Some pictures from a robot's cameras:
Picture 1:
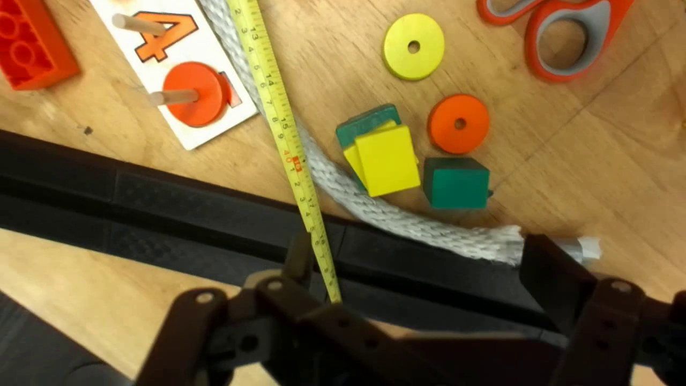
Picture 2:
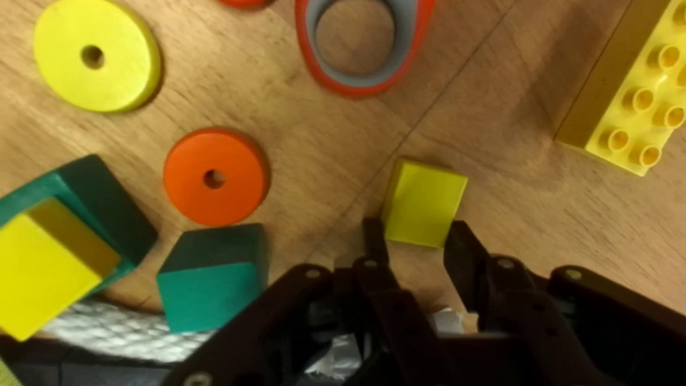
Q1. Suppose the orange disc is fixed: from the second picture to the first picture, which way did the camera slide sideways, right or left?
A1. Left

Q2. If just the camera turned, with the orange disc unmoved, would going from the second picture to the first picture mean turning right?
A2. No

